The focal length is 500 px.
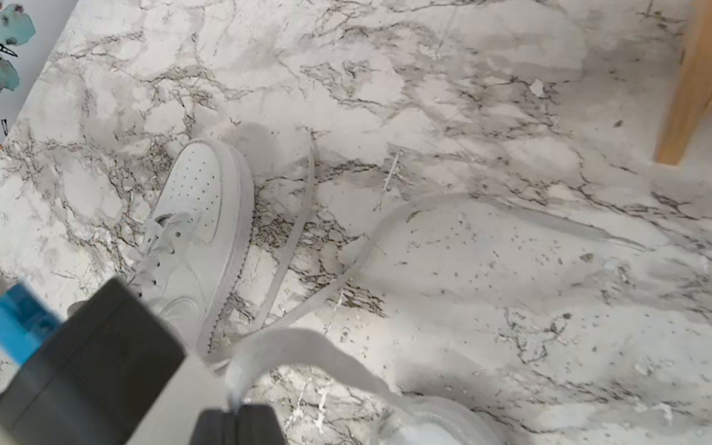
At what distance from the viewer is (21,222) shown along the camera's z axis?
514mm

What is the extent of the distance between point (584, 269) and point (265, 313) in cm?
21.5

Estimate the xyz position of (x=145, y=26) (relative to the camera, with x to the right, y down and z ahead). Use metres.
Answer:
(-0.250, -0.220, 0.540)

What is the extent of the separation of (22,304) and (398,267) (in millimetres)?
300

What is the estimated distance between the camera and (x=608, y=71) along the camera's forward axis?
0.38 meters

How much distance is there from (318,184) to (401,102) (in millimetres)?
91

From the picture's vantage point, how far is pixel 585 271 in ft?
1.17

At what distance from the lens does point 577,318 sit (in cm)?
35.0

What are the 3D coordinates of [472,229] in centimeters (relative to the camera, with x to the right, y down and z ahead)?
(7.4, 0.2, 37.9)

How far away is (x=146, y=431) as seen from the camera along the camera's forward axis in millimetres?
100

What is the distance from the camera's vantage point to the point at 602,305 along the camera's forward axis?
348mm

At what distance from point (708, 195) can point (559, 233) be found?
0.08m

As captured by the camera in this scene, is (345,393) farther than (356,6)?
No

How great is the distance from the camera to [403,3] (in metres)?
0.45

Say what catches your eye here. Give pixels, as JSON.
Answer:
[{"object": "lace", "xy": [299, 348]}]

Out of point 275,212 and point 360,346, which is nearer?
point 360,346

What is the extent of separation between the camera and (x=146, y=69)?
1.703 ft

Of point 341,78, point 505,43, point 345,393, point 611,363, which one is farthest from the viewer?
point 341,78
